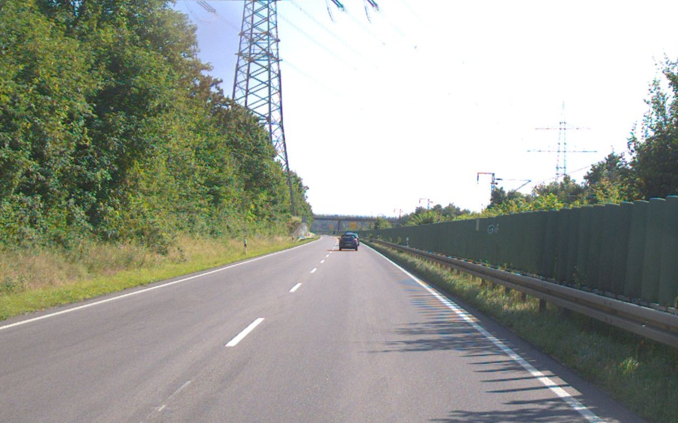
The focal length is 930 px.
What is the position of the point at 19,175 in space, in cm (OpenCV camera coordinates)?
(-932, -100, 2770)

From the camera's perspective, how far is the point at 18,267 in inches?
970

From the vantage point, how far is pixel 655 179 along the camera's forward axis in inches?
675

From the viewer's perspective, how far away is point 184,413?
797cm

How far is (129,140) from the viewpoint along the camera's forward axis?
34.9 meters

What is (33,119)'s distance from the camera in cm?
2559

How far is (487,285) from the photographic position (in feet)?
81.3

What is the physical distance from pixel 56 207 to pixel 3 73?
9278mm

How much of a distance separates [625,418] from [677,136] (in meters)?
9.59

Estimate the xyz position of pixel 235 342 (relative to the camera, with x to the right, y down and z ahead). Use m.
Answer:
(-1.44, 1.75, 13.06)

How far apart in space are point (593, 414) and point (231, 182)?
5880 centimetres

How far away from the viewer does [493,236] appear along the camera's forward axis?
2387 centimetres

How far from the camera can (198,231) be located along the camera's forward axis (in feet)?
194

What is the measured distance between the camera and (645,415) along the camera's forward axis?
790 cm

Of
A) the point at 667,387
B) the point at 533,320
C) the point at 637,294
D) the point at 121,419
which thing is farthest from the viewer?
the point at 533,320

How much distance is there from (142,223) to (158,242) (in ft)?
3.44

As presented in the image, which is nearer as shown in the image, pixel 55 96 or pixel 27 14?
pixel 55 96

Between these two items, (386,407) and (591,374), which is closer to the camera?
(386,407)

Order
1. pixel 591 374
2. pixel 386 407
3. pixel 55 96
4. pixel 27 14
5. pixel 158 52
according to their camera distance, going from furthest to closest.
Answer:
pixel 158 52 → pixel 27 14 → pixel 55 96 → pixel 591 374 → pixel 386 407

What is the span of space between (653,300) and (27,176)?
24002mm

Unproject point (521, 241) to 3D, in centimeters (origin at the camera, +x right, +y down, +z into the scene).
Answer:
(390, 61, 1967)

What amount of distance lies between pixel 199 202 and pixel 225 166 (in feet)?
34.2
